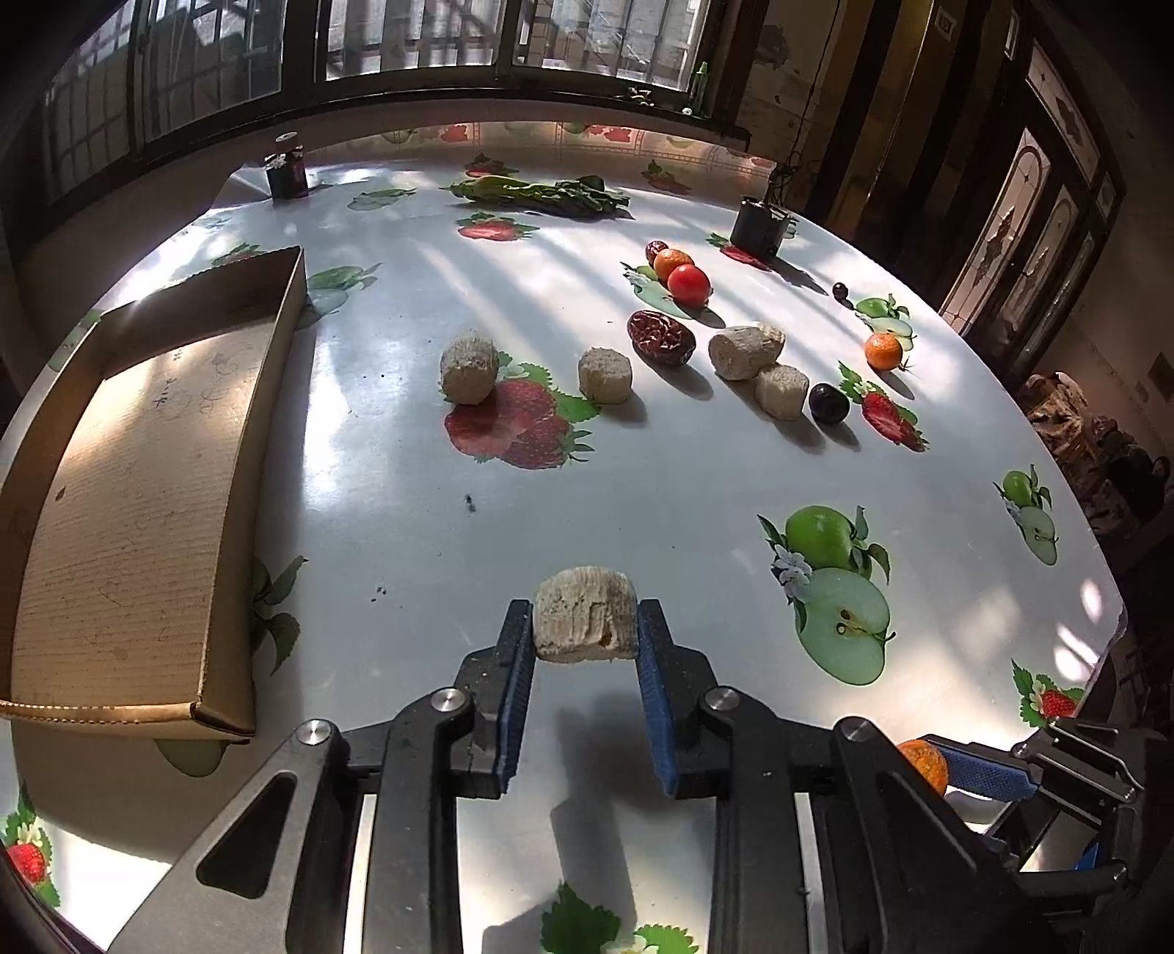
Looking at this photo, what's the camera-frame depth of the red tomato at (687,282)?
11.5in
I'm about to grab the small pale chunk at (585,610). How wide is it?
1.0in
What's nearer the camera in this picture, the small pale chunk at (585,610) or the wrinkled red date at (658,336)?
The small pale chunk
